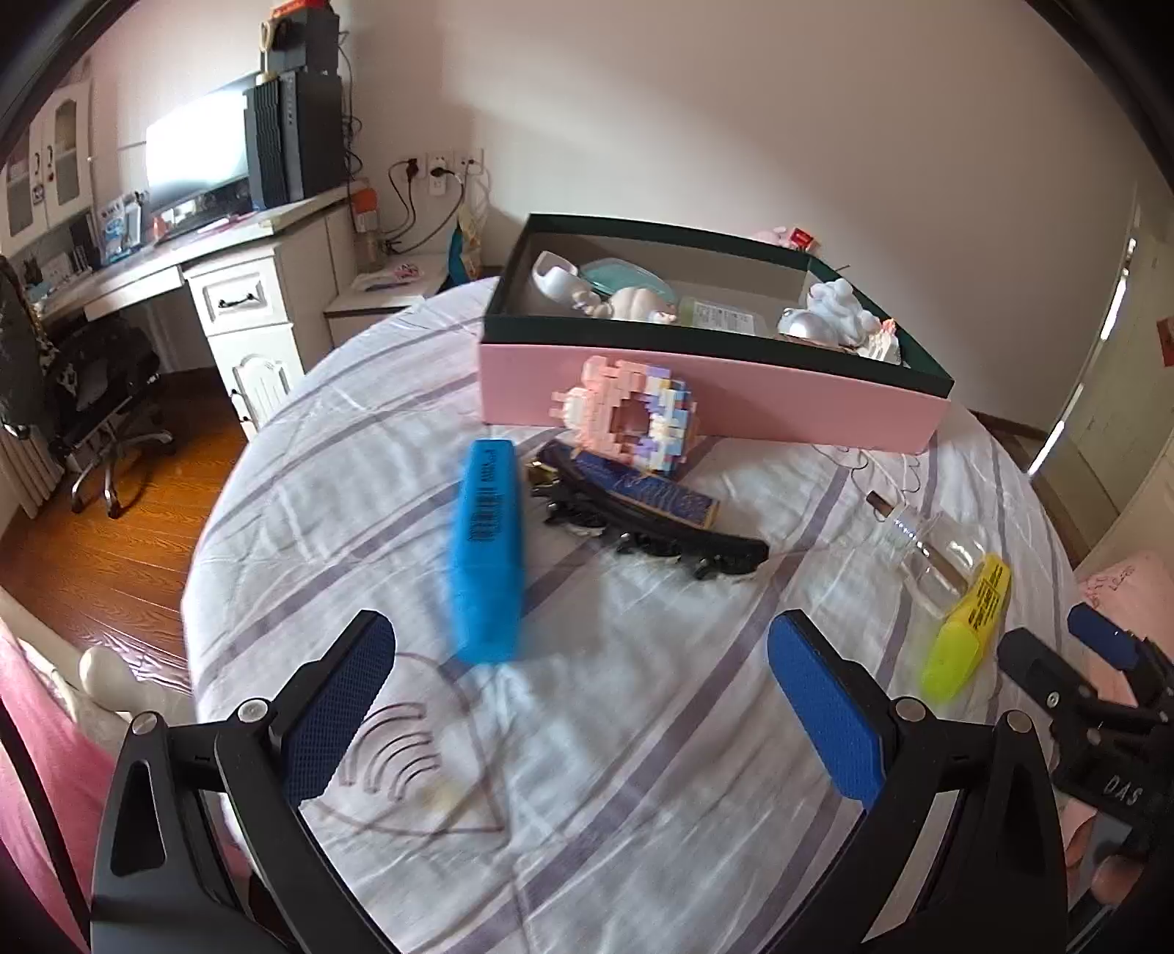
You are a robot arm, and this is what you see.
Operator: Could you estimate how far the blue highlighter is from the camera? Roughly is fine. Tell me briefly.
Robot: From where the picture was taken, the blue highlighter is about 0.14 m away.
Operator: For a 0.014 m opening, is the blue highlighter narrow enough?
Robot: Nope
